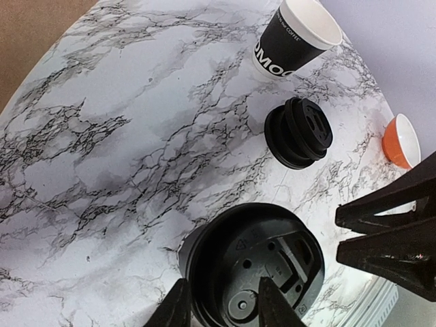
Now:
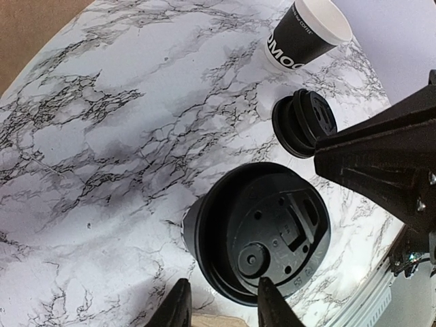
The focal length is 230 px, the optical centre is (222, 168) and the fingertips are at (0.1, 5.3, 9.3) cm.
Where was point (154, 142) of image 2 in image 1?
[144, 169]
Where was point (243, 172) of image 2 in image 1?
[233, 215]
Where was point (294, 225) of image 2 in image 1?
[286, 266]
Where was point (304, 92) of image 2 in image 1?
[296, 101]
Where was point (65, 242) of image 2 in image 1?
[67, 275]
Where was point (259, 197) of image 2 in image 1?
[247, 246]
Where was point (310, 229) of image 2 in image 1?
[303, 269]
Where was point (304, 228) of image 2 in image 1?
[297, 269]
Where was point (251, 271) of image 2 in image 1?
[242, 315]
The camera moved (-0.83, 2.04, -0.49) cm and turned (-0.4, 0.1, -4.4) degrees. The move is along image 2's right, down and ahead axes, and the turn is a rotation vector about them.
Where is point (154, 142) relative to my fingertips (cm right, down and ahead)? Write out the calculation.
Match in image 1: (144, 169)
Lens distortion: too large to triangulate
Depth: about 22.4 cm
Right of the camera: about -6.8 cm
Down from the camera: about -2.6 cm
Offset = (right, down, depth) - fingertips = (-6.8, -2.6, 22.4) - (0.1, 5.3, 9.3) = (-6.9, -7.9, 13.1) cm
Is that point where the fingertips would close? no
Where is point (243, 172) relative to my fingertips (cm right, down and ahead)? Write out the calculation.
Match in image 1: (233, 215)
Lens distortion: small
Without the rotation = (233, 215) rotated by (0.4, -0.1, 4.4) degrees = (229, 214)
Parallax in y = 214 - 172 = 42 px
Pixels from centre = 214 - 168 = 46 px
Depth = (focal length * move down - pixels from centre * move ahead) / parallax = (230 * 2.04 - 46 * (-0.49)) / 42 = (469.2 - (-22.54)) / 42 = 491.74 / 42 = 11.7 cm
Right of the camera = (x - centre x) * depth / focal length = (243 - 222) * 11.7 / 230 = 1.1 cm
Down from the camera = (y - centre y) * depth / focal length = (172 - 168) * 11.7 / 230 = 0.2 cm
Offset = (right, down, depth) - fingertips = (1.1, 0.2, 11.7) - (0.1, 5.3, 9.3) = (1.0, -5.1, 2.4) cm
Is that point where the fingertips would close? no
